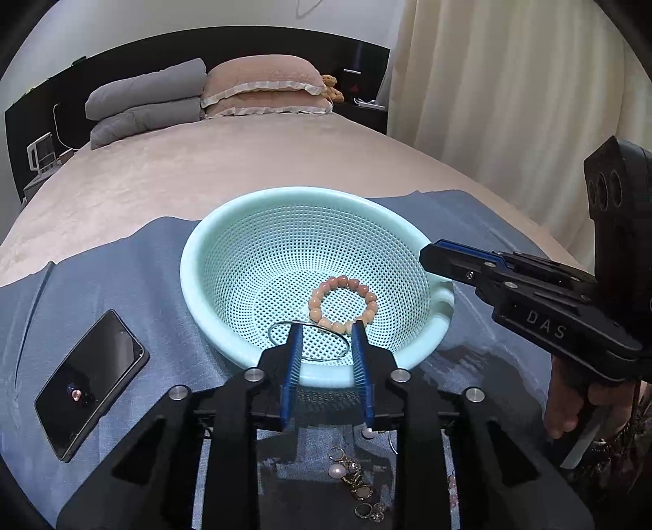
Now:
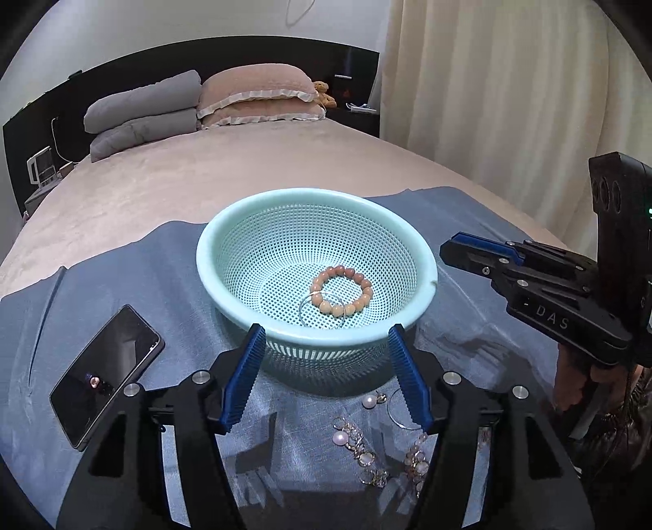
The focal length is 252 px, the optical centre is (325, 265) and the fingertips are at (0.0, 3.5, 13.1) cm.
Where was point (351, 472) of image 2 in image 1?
[347, 506]
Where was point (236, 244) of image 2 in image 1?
[229, 248]
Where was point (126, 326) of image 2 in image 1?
[110, 333]
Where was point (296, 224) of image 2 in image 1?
[297, 226]
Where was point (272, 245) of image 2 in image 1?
[269, 249]
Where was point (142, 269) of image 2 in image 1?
[130, 269]
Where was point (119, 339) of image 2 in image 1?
[103, 346]
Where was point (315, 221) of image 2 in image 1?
[318, 224]
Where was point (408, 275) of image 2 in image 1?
[418, 288]
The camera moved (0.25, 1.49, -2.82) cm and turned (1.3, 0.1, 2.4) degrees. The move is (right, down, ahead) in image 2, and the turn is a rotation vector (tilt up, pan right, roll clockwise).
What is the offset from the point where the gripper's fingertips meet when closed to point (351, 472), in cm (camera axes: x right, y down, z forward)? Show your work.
Same point in image 1: (347, 506)
Lens distortion: too large to triangulate
Depth by eye ≈ 13.7 cm
Right of the camera ≈ 1.9 cm
Down from the camera ≈ 15.2 cm
Offset = (right, down, depth) - fingertips = (1.9, 15.2, 13.7) - (0.0, 3.5, 13.1) = (1.9, 11.7, 0.6) cm
Between the fingers? no
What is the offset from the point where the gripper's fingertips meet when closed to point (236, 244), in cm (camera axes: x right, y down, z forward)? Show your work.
Same point in image 1: (229, 248)
Lens distortion: small
Without the rotation = (229, 248) rotated by (-1.3, -0.1, -2.4) degrees = (228, 258)
Disparity in y = 258 - 244 = 14 px
Pixels from centre = 258 - 265 = -7 px
Depth = (focal length * move down - pixels from centre * move ahead) / disparity = (252 * 1.49 - (-7) * (-2.82)) / 14 = (375.48 - 19.74) / 14 = 355.74 / 14 = 25.4 cm
Right of the camera ≈ -9.4 cm
Down from the camera ≈ -2.2 cm
Offset = (right, down, depth) - fingertips = (-9.4, -2.2, 25.4) - (0.0, 3.5, 13.1) = (-9.4, -5.7, 12.3) cm
Between the fingers? no
